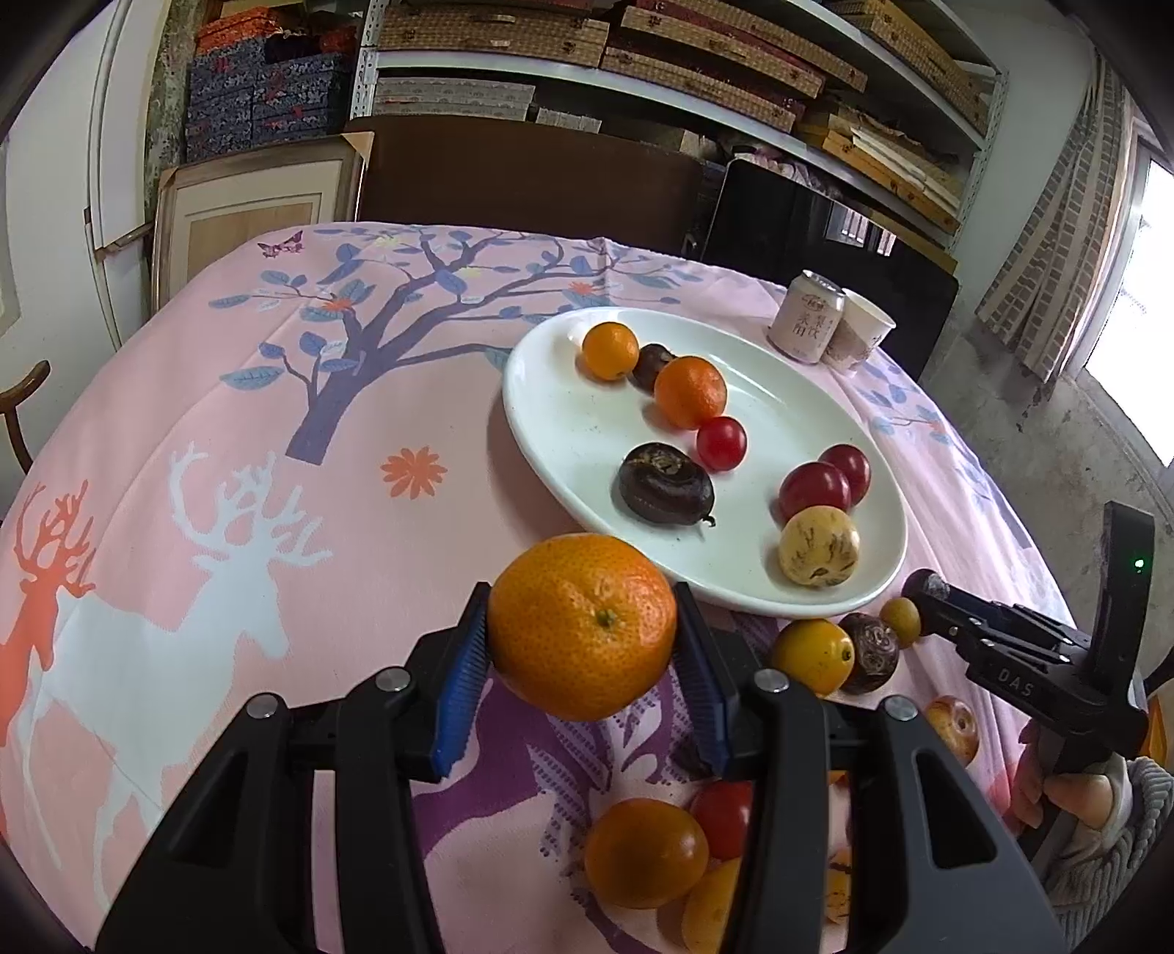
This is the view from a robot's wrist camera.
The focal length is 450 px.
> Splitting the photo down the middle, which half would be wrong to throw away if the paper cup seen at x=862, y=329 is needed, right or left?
right
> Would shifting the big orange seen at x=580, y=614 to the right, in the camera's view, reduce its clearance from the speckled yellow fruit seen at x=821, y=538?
yes
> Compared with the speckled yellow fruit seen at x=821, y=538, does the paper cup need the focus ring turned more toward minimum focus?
no
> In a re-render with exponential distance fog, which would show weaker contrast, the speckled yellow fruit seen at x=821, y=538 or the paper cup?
the paper cup
